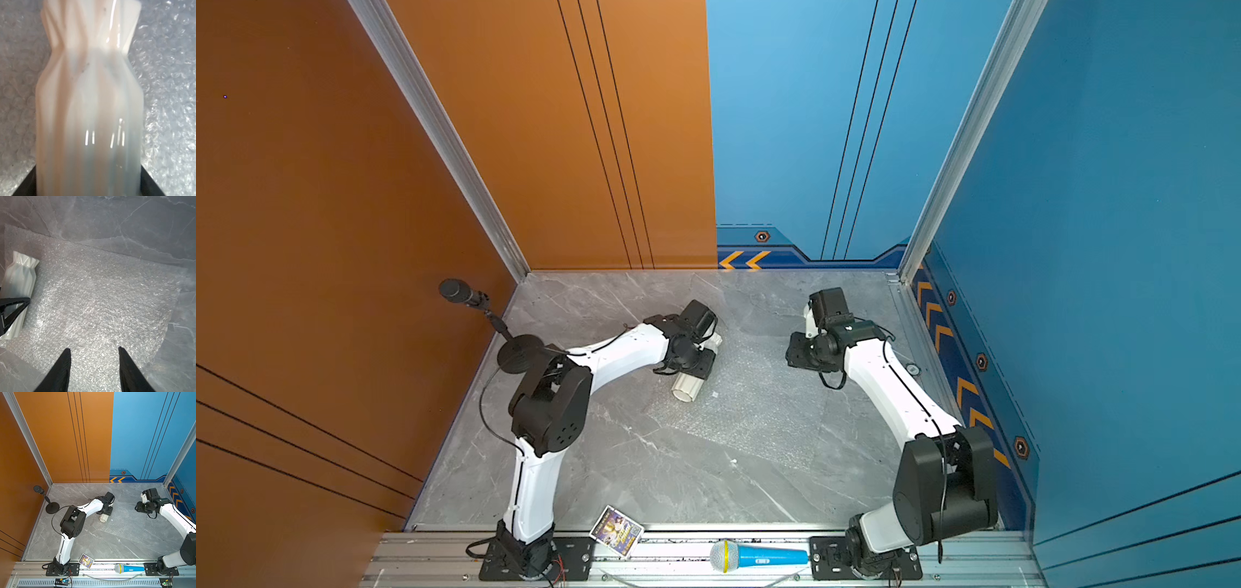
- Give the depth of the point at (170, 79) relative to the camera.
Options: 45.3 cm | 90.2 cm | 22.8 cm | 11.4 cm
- 11.4 cm
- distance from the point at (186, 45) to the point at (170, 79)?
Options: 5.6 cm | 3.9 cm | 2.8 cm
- 2.8 cm
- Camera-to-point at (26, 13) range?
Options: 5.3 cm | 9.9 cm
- 9.9 cm
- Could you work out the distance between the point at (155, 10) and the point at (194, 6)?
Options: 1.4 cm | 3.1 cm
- 3.1 cm
